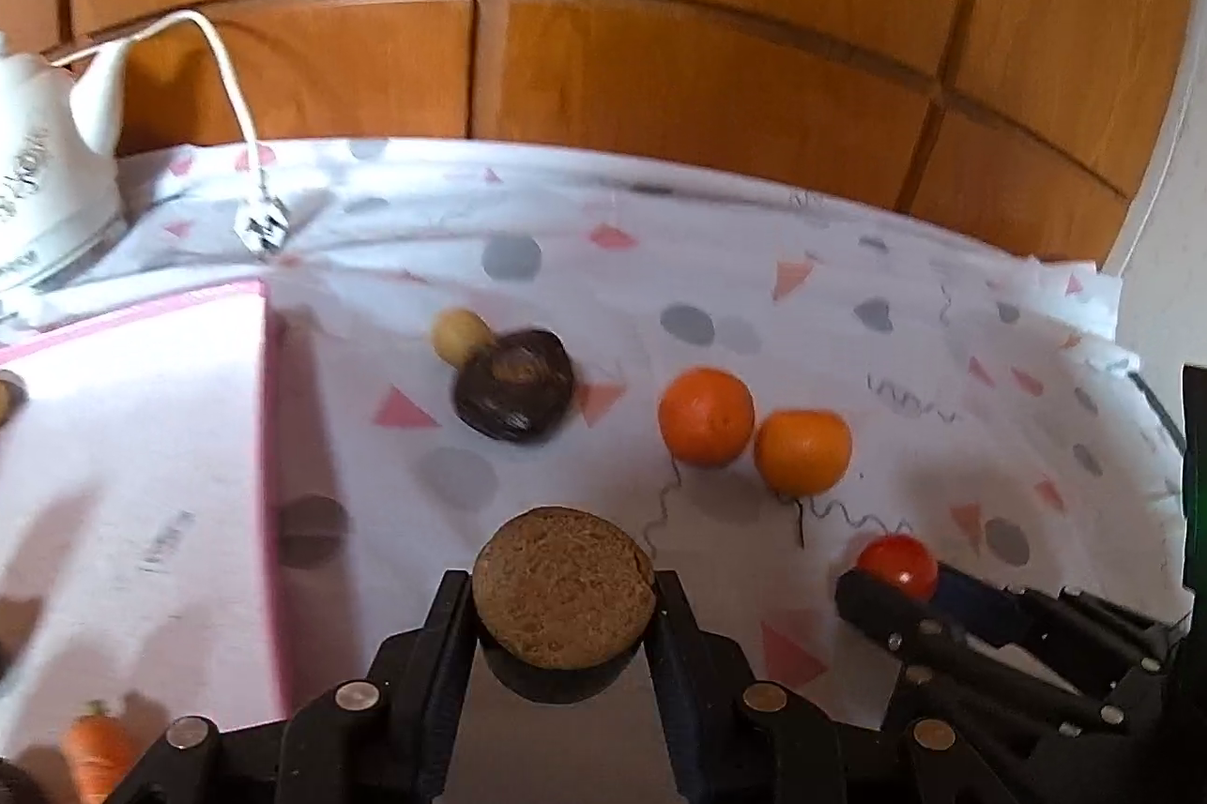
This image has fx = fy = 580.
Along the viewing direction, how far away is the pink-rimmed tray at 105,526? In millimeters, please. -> Around 162 mm
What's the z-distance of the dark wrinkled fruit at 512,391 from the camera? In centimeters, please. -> Around 21.4 cm
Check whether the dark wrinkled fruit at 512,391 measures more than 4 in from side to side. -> No
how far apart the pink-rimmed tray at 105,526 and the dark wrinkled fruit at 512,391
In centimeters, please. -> Around 16.6 cm
